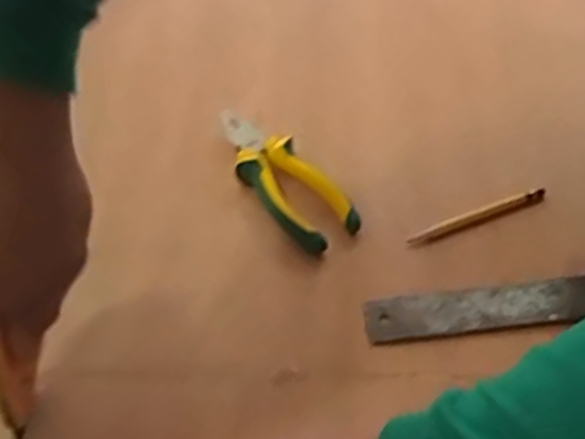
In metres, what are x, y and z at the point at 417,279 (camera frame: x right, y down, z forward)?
(0.088, 0.042, 0.519)

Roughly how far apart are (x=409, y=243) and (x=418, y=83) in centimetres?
20.9

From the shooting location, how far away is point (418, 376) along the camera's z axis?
0.47 m

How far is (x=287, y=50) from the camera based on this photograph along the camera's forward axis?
697 mm

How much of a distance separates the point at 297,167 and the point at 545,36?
0.35 meters

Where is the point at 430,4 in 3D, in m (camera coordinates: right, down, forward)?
(0.149, -0.232, 0.781)

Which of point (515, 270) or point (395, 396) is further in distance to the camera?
point (515, 270)

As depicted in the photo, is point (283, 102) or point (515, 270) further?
point (283, 102)

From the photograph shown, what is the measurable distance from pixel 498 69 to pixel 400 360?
365 mm

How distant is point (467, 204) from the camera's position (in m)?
0.56

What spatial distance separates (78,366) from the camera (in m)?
0.48

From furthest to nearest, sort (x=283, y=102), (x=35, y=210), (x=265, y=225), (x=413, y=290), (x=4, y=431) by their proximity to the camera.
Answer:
1. (x=283, y=102)
2. (x=265, y=225)
3. (x=413, y=290)
4. (x=4, y=431)
5. (x=35, y=210)

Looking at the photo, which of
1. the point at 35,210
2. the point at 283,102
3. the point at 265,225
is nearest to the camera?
the point at 35,210

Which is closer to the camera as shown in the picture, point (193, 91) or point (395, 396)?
point (395, 396)

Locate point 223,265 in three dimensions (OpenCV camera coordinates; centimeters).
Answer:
(-4.9, 3.2, 54.0)

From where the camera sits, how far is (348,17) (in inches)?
29.49

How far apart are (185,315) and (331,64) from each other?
0.987 ft

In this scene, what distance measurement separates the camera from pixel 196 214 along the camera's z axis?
0.57m

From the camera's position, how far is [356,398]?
459 millimetres

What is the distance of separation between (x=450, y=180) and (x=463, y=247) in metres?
0.07

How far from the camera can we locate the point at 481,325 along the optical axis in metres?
0.49

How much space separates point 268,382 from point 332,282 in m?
0.09

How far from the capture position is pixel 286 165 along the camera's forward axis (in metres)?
0.58
